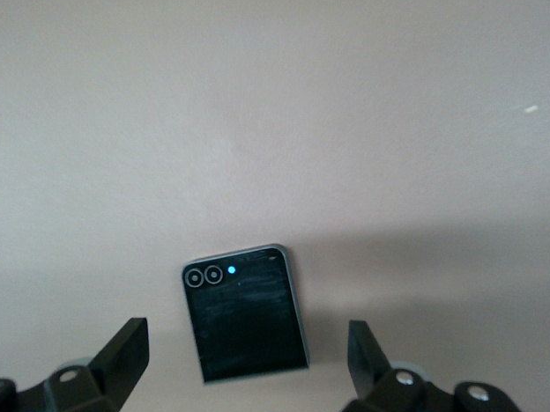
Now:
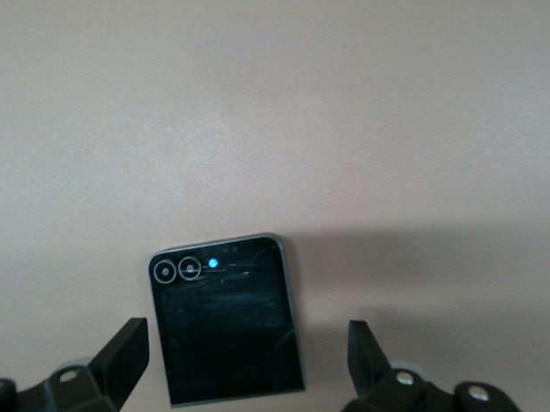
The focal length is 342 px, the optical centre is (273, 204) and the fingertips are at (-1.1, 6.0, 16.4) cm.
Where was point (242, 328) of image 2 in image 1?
[258, 319]
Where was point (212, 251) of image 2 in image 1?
[231, 260]
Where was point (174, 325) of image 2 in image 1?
[203, 320]
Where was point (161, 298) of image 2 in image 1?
[192, 299]
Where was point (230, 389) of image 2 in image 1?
[249, 367]
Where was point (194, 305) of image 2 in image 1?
[218, 303]
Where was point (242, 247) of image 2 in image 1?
[254, 257]
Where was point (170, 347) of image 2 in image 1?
[201, 337]
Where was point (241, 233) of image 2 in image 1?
[253, 245]
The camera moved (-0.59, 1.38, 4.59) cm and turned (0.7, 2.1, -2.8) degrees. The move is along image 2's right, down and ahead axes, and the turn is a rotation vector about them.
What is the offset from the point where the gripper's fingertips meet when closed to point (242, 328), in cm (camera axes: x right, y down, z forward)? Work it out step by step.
Same point in image 1: (258, 319)
Lens distortion: small
With the camera's turn undone = (258, 319) rotated by (-0.7, -2.1, 2.8) degrees = (240, 323)
Parallax in y = 323 - 328 = -5 px, too small to triangulate
Depth by eye ≈ 17.8 cm
Right of the camera = (x - centre x) × depth / focal length = (242 - 273) × 17.8 / 342 = -1.6 cm
Down from the camera = (y - centre y) × depth / focal length = (328 - 204) × 17.8 / 342 = 6.5 cm
From the fingertips = (right, down, depth) - fingertips = (-1.6, 6.5, 17.8) - (-1.1, 6.0, 16.4) = (-0.5, 0.5, 1.4) cm
Between the fingers? maybe
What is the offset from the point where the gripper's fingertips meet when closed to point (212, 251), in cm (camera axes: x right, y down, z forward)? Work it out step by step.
Same point in image 1: (231, 260)
Lens distortion: small
With the camera's turn undone = (231, 260) rotated by (-0.7, -2.1, 2.8) degrees = (215, 262)
Parallax in y = 262 - 251 = 11 px
Pixels from centre = 262 - 204 = 58 px
Depth = (focal length × move down - pixels from centre × move ahead) / parallax = (342 × 1.38 - 58 × 4.59) / 11 = (471.96 - 266.22) / 11 = 205.74 / 11 = 18.7 cm
Right of the camera = (x - centre x) × depth / focal length = (212 - 273) × 18.7 / 342 = -3.3 cm
Down from the camera = (y - centre y) × depth / focal length = (251 - 204) × 18.7 / 342 = 2.6 cm
From the fingertips = (right, down, depth) - fingertips = (-3.3, 2.6, 18.7) - (-1.1, 6.0, 16.4) = (-2.2, -3.4, 2.3) cm
Between the fingers? no
